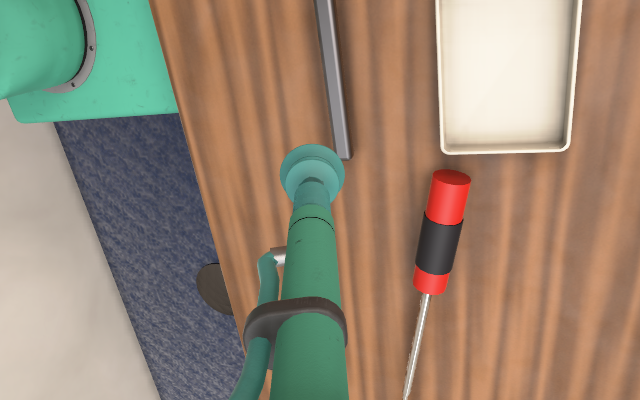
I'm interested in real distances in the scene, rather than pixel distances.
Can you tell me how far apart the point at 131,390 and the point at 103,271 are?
1.749 ft

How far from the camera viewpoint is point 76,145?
1544 mm

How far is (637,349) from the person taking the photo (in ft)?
1.452

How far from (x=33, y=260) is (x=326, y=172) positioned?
1.572 meters

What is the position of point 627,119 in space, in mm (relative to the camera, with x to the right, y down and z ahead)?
(243, -64, 361)

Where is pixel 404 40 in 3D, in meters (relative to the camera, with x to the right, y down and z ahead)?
(0.072, -0.135, 0.388)

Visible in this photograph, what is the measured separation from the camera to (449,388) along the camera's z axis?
539mm

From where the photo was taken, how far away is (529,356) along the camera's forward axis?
1.590ft

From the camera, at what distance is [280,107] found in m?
0.451

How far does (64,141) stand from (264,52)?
4.555ft

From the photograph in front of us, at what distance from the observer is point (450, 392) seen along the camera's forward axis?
541 millimetres

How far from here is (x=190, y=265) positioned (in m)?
1.620

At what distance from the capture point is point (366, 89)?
41.6cm

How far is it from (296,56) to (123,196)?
4.374 ft

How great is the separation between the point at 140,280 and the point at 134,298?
4.34 inches

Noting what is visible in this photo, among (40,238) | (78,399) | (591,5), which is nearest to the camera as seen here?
(591,5)

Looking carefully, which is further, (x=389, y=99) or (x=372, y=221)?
(x=372, y=221)

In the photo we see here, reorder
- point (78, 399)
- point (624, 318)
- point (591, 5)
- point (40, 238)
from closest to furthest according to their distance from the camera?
point (591, 5) < point (624, 318) < point (40, 238) < point (78, 399)

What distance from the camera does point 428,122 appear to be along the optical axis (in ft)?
1.350

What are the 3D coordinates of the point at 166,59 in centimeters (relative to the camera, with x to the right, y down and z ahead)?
(-15.8, -14.4, 46.9)

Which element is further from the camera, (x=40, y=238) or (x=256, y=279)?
(x=40, y=238)

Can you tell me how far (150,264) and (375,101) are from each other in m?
1.472

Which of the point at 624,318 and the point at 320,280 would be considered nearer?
the point at 320,280
